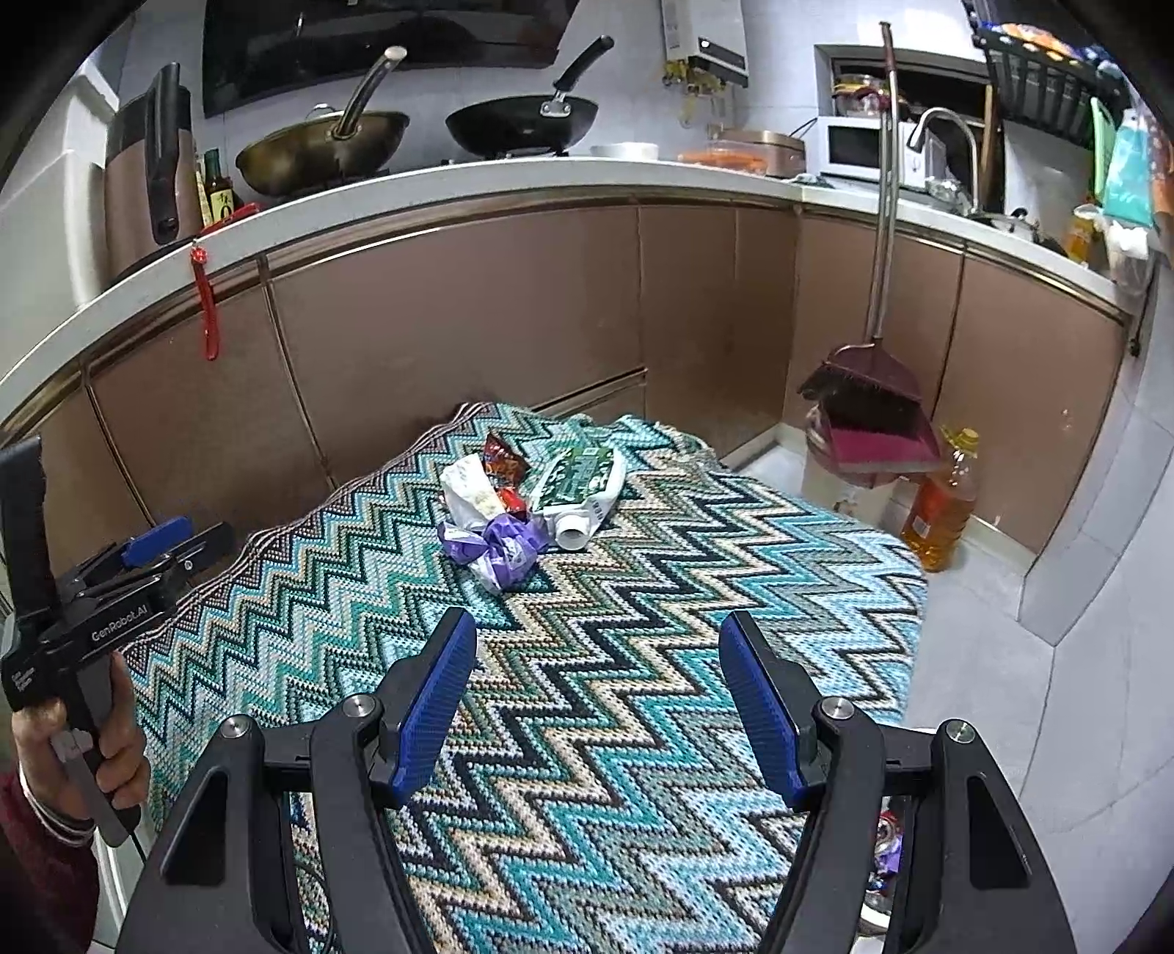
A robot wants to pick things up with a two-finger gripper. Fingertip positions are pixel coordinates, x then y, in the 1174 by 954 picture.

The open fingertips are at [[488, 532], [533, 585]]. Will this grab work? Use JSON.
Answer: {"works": true}

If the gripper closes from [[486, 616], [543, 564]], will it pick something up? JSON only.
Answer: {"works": false, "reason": "slips"}

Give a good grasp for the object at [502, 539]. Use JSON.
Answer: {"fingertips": [[437, 555], [544, 547]]}

